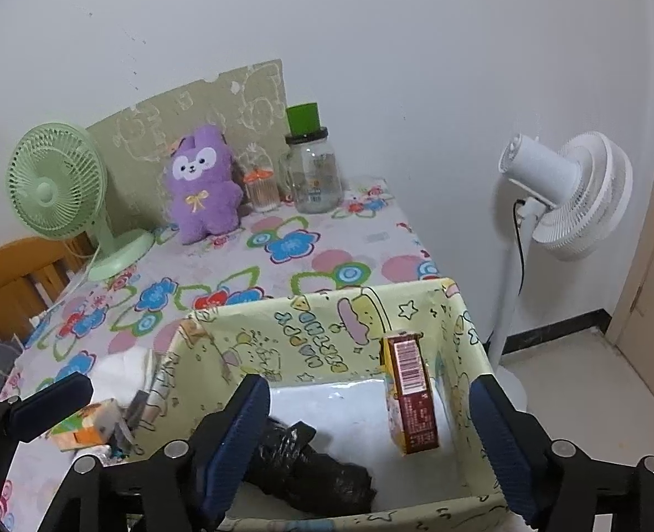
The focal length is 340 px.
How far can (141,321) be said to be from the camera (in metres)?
0.418

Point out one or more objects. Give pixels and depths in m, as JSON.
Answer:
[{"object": "small printed carton", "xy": [410, 394], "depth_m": 0.179}, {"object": "yellow cartoon-print box", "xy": [315, 311], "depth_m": 0.230}, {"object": "white floor fan", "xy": [565, 189], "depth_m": 0.524}, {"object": "crumpled black plastic bag", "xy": [309, 472], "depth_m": 0.181}, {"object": "purple plush", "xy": [201, 189], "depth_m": 0.566}]

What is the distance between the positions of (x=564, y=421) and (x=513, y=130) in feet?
2.904

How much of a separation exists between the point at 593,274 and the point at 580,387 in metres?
0.397

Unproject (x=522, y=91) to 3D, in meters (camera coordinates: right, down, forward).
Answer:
(0.419, -0.403, 0.600)

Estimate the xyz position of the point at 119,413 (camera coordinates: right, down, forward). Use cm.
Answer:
(-21.9, 14.4, 28.1)

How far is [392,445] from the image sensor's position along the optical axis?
0.702 feet

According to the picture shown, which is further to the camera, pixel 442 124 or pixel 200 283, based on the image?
pixel 442 124

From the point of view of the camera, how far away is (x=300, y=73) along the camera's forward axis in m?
0.585

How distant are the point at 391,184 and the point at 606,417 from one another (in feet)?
3.324

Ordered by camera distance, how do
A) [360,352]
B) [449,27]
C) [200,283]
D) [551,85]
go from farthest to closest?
[551,85]
[449,27]
[200,283]
[360,352]

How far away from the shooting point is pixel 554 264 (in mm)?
858

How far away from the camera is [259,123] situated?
2.072 feet

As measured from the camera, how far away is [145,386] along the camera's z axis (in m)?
0.302

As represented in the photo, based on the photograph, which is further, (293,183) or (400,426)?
(293,183)

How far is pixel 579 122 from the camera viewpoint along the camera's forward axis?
2.052ft

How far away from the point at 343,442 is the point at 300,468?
0.051 meters

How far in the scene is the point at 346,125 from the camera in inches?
25.40
